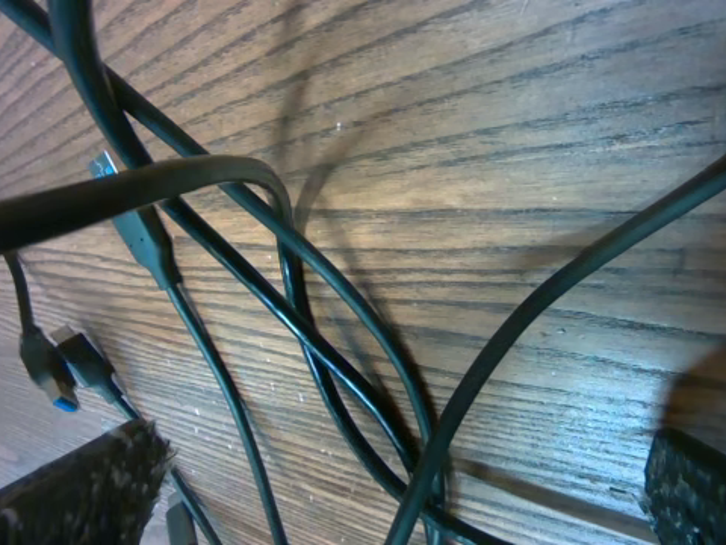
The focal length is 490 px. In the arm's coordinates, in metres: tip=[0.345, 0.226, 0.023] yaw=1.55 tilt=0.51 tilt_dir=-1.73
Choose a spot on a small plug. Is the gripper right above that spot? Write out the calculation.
Small plug: pixel (44, 362)
Going straight down, the gripper lands at: (466, 381)
Error right in the picture ≈ -0.197 m
Error up in the picture ≈ -0.048 m, after correcting for the viewing angle (in raw pixels, the point is above the landing spot)
Picture right, in the arm's axes = (cos(yaw), sin(yaw)) = (cos(1.55), sin(1.55)) = (0.021, 1.000)
Picture up, in the arm's axes = (-sin(yaw), cos(yaw)) = (-1.000, 0.021)
Move = error right · picture right + error up · picture up = -0.197 · (0.021, 1.000) + (-0.048) · (-1.000, 0.021) = (0.044, -0.198) m
Goal = tip + move = (0.345, 0.226) + (0.044, -0.198) = (0.389, 0.028) m
Distance to move = √(0.044² + (-0.198)²) = 0.203 m
Lined up (within 0.02 m)? 0.203 ≥ 0.02, so no
